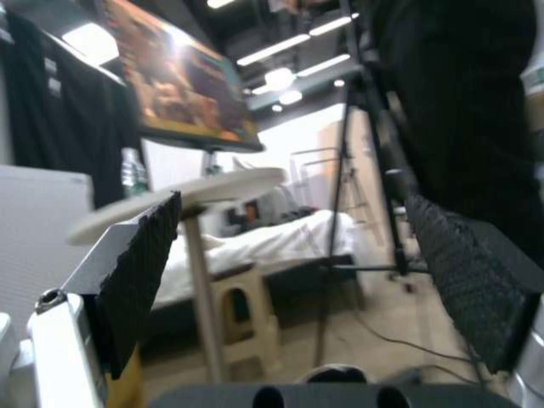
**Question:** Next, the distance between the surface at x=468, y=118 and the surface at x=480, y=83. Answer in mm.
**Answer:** 46

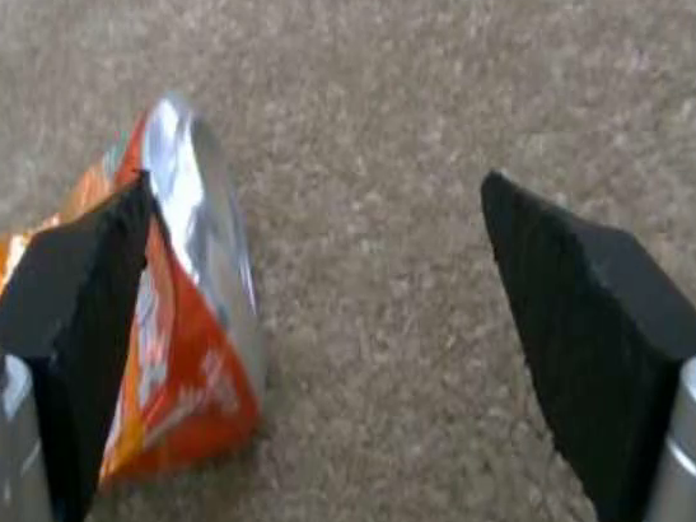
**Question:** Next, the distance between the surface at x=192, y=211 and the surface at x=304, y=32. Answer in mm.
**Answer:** 102

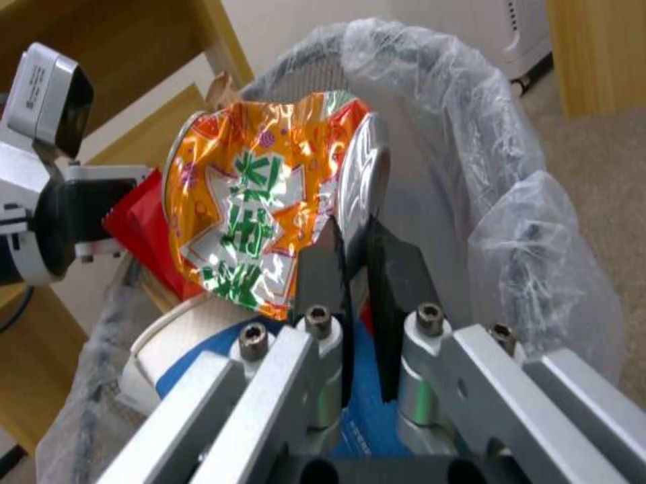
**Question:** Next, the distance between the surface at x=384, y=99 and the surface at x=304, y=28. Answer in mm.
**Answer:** 1346

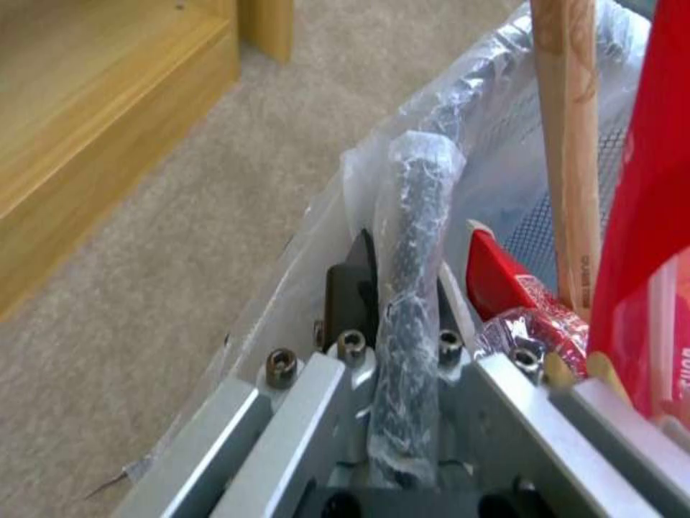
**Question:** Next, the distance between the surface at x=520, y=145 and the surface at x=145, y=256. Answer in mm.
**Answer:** 448

